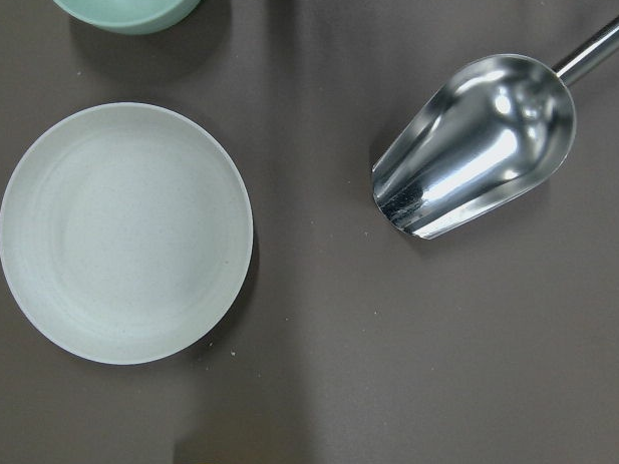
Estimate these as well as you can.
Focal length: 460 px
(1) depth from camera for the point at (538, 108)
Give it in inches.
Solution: 13.0 in
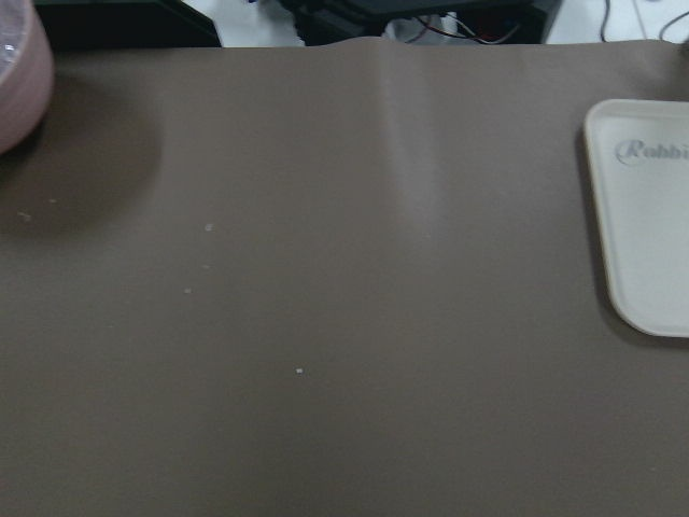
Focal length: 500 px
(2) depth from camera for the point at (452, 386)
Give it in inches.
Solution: 15.1 in
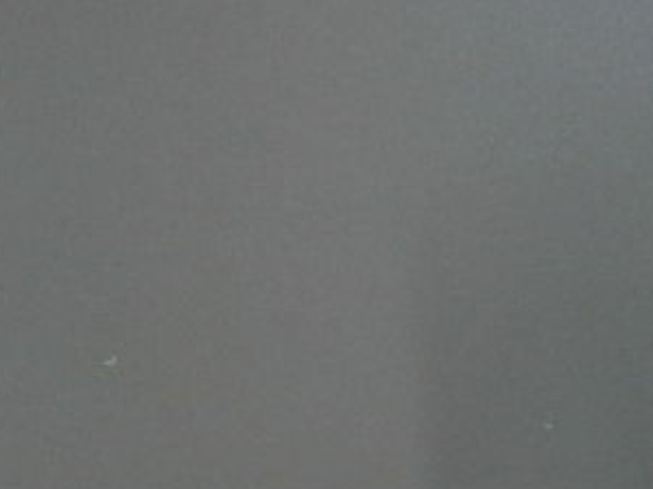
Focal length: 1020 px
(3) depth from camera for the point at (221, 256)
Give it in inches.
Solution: 10.7 in
